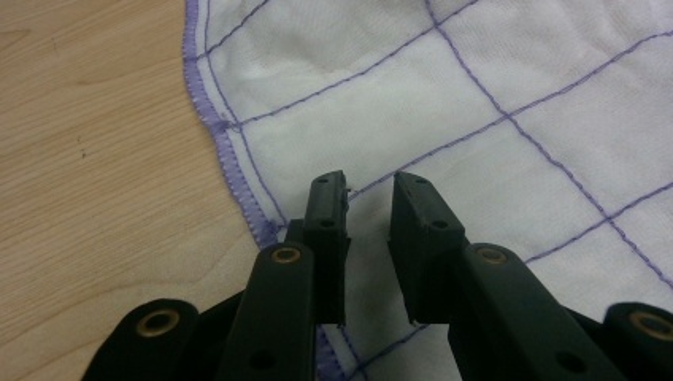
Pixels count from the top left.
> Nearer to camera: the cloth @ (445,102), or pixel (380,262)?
pixel (380,262)
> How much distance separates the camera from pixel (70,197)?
12.9 cm
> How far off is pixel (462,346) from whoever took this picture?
6.5 cm
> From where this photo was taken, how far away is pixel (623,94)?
12.5 cm
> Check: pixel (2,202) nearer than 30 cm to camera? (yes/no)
yes
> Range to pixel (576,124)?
12.2 cm
